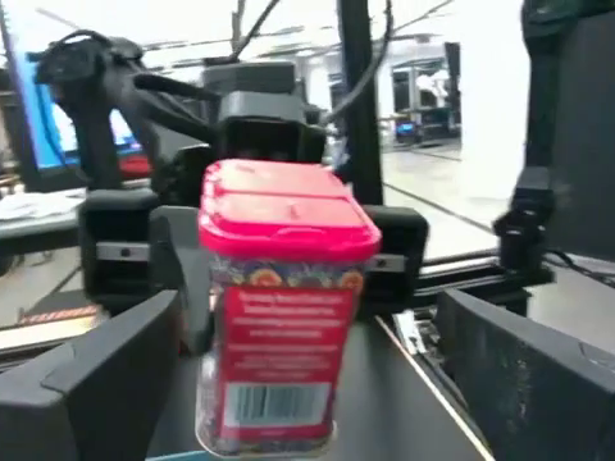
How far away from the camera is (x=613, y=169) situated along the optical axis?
8.066 feet

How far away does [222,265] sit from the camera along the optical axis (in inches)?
3.99

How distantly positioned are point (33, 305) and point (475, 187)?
3.997m

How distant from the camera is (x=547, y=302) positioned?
2.319 m

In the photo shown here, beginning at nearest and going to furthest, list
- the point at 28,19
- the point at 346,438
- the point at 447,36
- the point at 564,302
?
the point at 346,438 → the point at 28,19 → the point at 564,302 → the point at 447,36

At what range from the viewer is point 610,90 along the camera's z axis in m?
2.336

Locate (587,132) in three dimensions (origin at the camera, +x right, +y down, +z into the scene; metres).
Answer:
(1.603, -0.564, 2.508)

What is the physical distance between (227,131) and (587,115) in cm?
284.5

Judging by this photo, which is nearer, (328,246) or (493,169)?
(328,246)

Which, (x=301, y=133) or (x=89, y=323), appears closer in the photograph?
(x=301, y=133)

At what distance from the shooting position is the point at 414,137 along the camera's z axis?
5175mm

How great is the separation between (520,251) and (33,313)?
10.225 ft

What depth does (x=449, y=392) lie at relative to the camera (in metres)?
0.446

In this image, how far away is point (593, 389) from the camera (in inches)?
2.51

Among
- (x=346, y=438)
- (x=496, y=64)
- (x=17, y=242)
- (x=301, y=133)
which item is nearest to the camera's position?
(x=301, y=133)

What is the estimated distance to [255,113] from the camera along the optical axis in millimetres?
216

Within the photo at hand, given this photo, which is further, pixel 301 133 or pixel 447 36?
pixel 447 36

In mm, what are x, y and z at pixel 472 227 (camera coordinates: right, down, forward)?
(1316, -25, 3451)

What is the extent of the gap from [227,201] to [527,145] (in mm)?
638

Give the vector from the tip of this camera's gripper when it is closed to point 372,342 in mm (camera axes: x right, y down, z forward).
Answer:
(83, 128, 445)

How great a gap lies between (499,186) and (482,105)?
29.94 inches

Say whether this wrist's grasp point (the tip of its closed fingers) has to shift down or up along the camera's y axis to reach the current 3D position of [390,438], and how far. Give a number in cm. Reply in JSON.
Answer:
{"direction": "down", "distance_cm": 17.5}

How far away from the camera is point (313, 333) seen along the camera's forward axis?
4.44 inches

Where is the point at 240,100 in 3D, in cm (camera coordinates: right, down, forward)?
(-3.7, -7.1, 22.4)

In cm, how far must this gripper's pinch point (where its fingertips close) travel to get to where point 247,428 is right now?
4.7

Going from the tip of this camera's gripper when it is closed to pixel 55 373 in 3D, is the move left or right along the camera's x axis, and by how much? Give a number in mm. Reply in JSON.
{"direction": "left", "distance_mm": 39}

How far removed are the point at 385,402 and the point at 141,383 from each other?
0.409 metres
